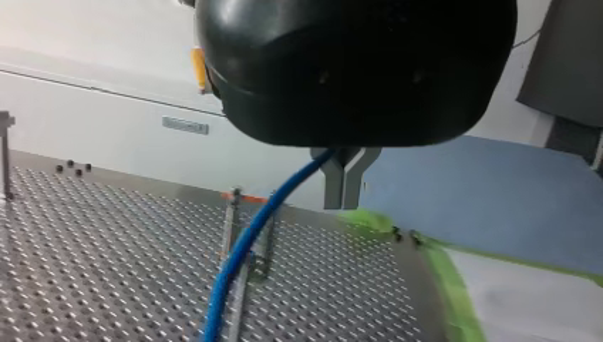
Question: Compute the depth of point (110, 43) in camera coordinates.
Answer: From the viewpoint of this photo, point (110, 43) is 52.2 inches away.

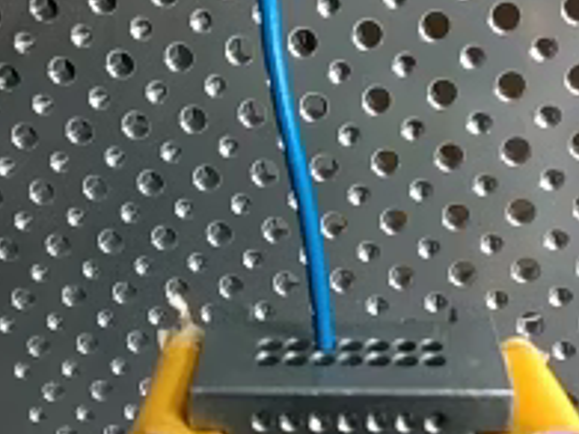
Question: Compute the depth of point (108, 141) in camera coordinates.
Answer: From the viewpoint of this photo, point (108, 141) is 11.7 inches away.

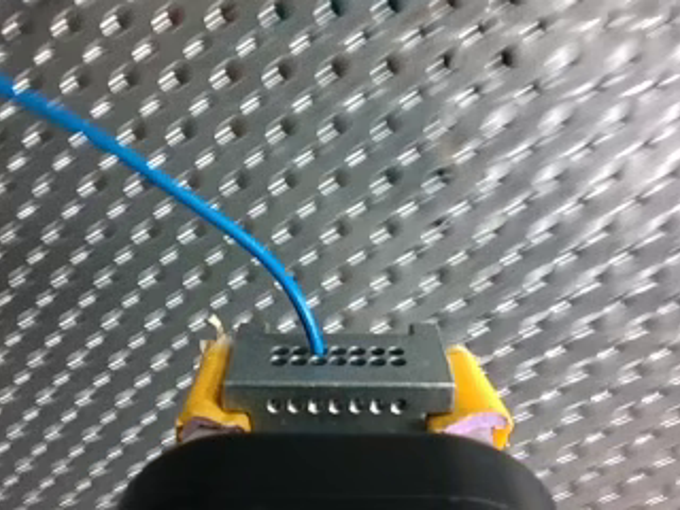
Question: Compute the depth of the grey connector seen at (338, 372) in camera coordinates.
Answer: From the viewpoint of this photo, the grey connector seen at (338, 372) is 4.5 inches away.

